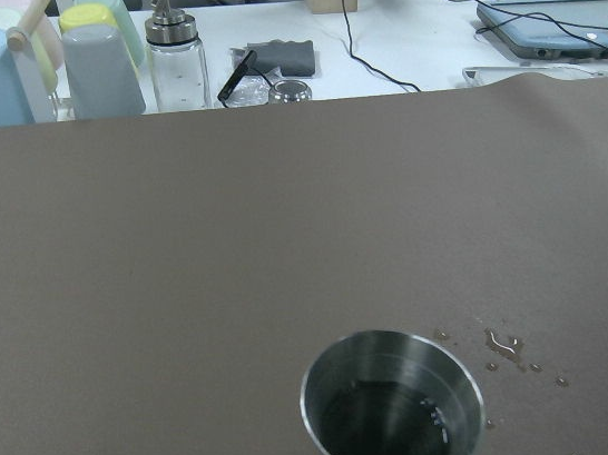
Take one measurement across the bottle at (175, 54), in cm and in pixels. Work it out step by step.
Physical span: about 5.6 cm
Edge pixels: (148, 58), (203, 50)
Span in pixels = sqrt((203 - 148)^2 + (58 - 50)^2) = 56 px
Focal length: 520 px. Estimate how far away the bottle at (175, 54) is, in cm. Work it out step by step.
Depth = focal length * physical span / span in pixels = 520 * 5.6 / 56 = 52.0 cm
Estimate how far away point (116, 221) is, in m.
0.374
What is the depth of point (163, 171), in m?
0.423
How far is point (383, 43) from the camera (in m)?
0.915
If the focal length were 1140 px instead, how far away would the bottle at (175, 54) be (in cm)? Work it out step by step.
Depth = focal length * physical span / span in pixels = 1140 * 5.6 / 56 = 114.0 cm
